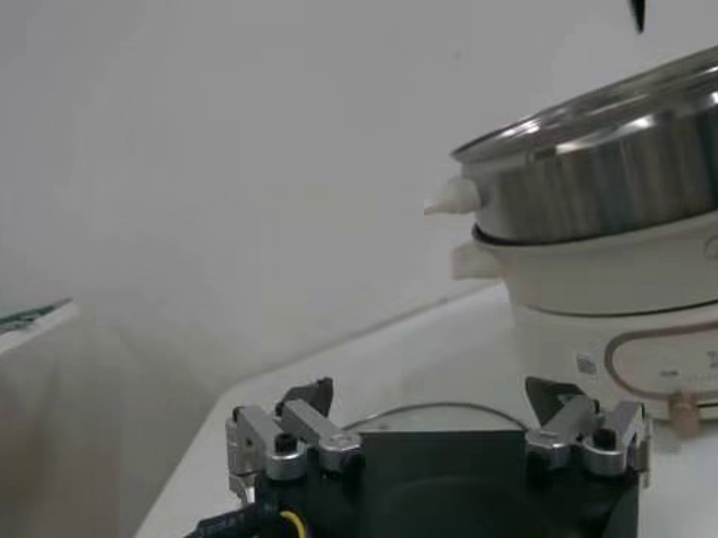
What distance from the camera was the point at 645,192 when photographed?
25.6 cm

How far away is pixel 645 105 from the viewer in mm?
243

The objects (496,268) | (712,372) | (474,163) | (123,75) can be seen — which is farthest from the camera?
(123,75)

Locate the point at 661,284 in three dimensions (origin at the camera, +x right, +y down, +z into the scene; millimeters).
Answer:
(183, 9, 273)

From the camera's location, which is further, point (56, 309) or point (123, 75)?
point (123, 75)

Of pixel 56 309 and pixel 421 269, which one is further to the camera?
pixel 421 269

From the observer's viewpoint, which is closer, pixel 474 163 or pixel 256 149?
pixel 474 163

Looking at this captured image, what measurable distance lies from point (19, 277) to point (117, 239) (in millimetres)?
157

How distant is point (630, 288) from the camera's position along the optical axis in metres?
0.28

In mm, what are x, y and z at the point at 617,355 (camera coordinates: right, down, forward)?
(173, 58, 304)

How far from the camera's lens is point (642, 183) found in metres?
0.26

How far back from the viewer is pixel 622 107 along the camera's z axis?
24.9 centimetres

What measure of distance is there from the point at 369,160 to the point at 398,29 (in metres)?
0.18

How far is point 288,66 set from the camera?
66.2 cm

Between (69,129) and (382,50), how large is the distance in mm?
442

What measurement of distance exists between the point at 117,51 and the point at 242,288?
0.36 meters

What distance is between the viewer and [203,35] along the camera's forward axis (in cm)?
66.1

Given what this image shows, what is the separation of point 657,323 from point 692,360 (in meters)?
0.03

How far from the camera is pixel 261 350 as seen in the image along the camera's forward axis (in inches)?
29.57

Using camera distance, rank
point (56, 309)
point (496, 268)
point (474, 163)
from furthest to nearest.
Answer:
1. point (56, 309)
2. point (496, 268)
3. point (474, 163)

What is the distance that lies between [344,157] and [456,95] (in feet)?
0.58

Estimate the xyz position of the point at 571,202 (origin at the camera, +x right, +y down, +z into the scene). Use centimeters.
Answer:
(13.1, -4.1, 28.6)

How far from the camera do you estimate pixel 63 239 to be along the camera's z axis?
2.390 feet
